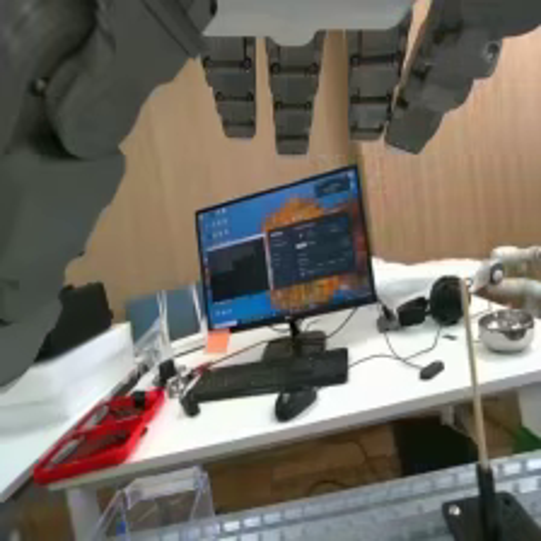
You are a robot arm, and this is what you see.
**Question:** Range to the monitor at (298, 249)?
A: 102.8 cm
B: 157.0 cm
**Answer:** A

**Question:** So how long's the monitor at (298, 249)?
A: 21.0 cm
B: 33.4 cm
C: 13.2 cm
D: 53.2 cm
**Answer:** D

